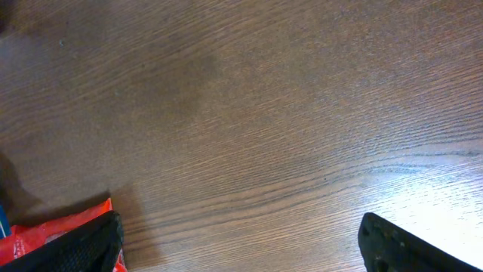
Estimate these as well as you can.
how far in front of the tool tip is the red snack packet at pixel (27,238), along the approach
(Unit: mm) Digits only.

126

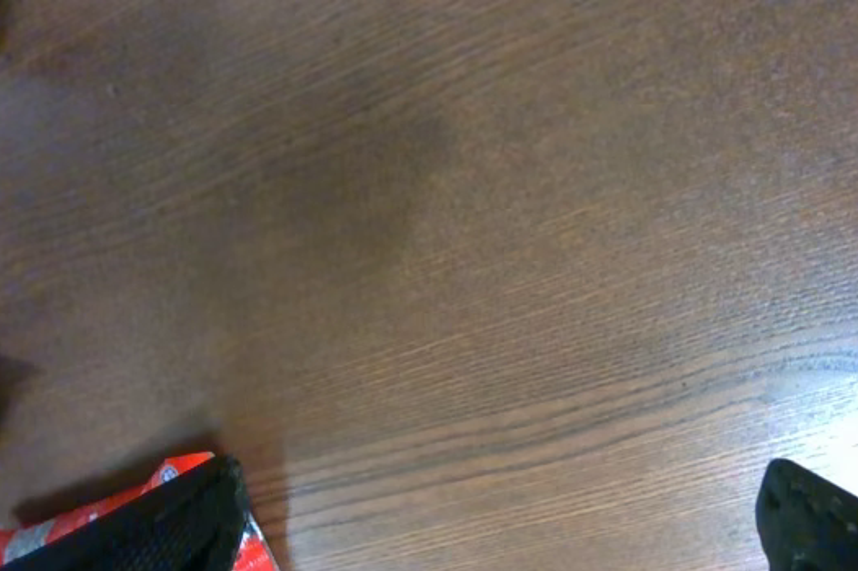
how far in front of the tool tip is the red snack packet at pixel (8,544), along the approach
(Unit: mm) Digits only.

124

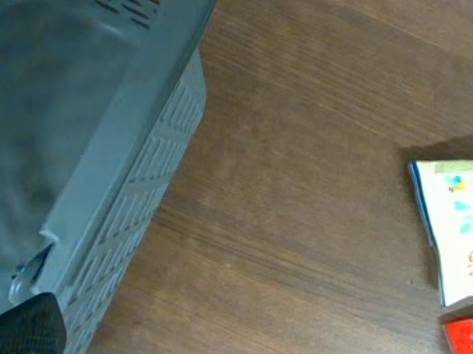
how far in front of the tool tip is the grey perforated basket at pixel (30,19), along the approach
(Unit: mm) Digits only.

349

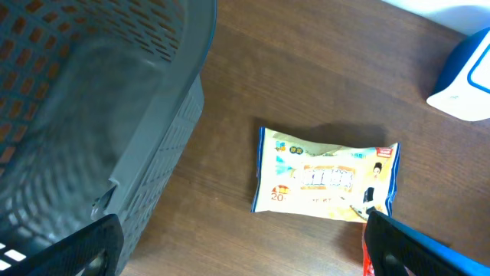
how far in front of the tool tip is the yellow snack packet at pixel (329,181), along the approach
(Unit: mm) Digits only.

245

